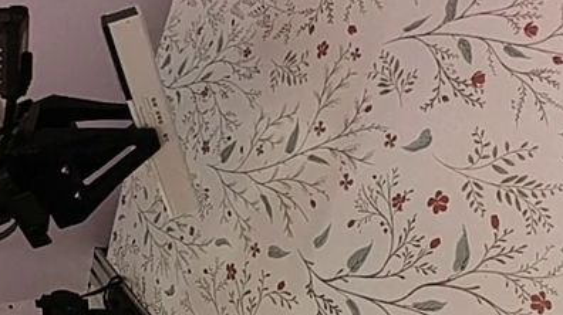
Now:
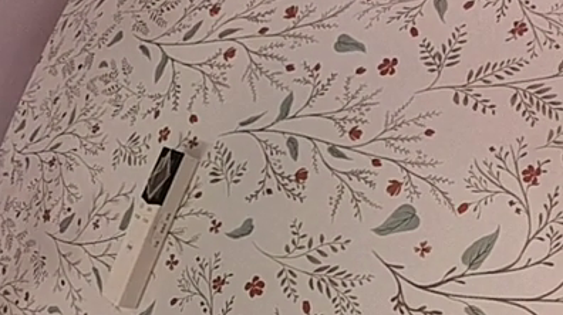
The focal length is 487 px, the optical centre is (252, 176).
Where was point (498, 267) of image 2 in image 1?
out of view
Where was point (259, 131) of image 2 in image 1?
[426, 35]
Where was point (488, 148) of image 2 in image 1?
out of view
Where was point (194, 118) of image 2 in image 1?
[352, 29]
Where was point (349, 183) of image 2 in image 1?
[530, 84]
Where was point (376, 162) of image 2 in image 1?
[557, 60]
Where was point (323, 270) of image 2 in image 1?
[511, 180]
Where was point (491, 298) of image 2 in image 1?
out of view
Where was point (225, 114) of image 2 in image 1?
[386, 21]
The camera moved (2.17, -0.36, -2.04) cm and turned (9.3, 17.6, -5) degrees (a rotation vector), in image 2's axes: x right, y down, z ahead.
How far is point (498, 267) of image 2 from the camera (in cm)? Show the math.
In image 1: out of view, so can't triangulate
Depth ≈ 27.1 cm
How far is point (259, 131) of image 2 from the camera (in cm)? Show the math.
In image 1: (426, 35)
Lens distortion: too large to triangulate
Depth ≈ 41.6 cm
